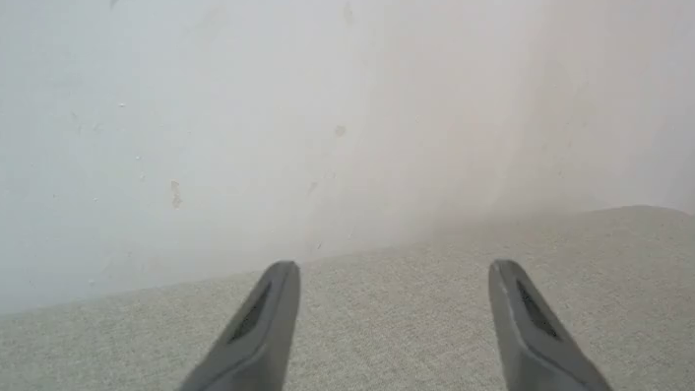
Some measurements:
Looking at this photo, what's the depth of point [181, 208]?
It's about 362 mm away.
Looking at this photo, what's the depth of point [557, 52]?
It's about 462 mm away.
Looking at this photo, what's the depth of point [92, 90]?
It's about 299 mm away.
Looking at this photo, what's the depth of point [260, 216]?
It's about 396 mm away.
